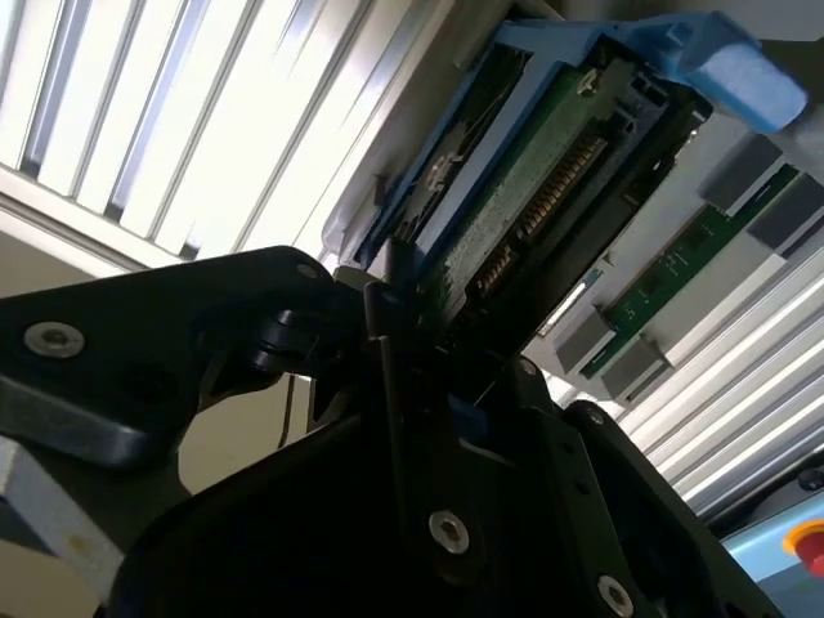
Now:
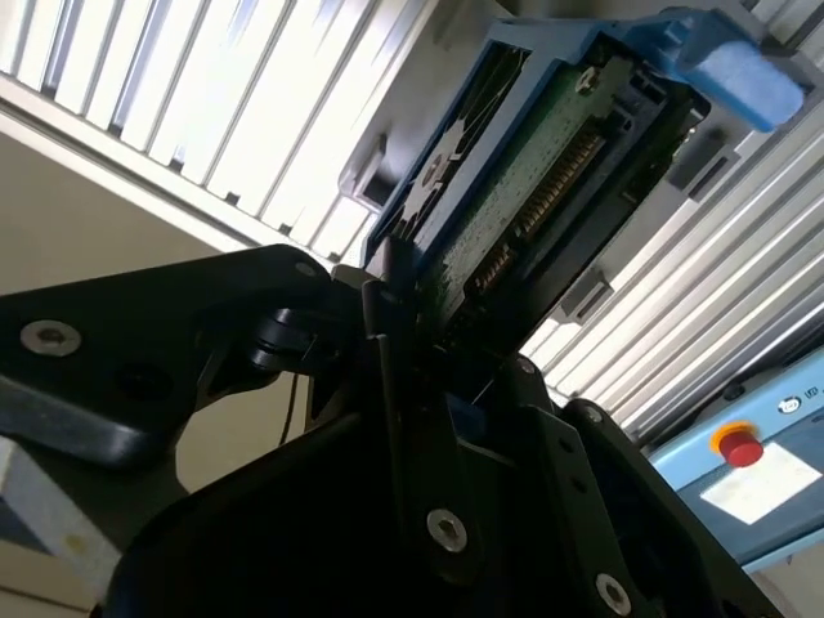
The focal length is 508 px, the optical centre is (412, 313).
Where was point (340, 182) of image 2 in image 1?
[325, 234]
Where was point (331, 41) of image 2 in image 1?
[309, 60]
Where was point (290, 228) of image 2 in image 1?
hidden
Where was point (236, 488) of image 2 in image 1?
on the gripper
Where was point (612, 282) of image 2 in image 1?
[668, 354]
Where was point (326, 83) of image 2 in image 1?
[304, 113]
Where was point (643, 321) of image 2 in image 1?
[701, 395]
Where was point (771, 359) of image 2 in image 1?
out of view
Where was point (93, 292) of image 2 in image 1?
on the gripper
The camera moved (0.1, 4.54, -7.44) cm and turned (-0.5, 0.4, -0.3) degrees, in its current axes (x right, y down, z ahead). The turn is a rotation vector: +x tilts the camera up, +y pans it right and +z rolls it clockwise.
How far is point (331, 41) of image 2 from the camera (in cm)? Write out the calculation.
Same point in image 1: (309, 60)
Lens distortion: small
Corrected for the turn = (309, 60) rotated by (0.5, -0.4, 0.3) degrees = (306, 54)
Shift in x = 306 − 331 = -25 px
Pixels from centre = 306 − 412 = -106 px
Depth = (focal length × move right − pixels from centre × move ahead) ÷ shift = (508 × 0.1 − (-106) × (-7.44)) ÷ (-25) = (50.8 − 788.64) ÷ (-25) = -737.84 ÷ (-25) = 29.5 cm
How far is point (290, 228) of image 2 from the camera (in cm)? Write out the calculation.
Same point in image 1: hidden, so can't triangulate
Depth by eye ≈ 35.8 cm
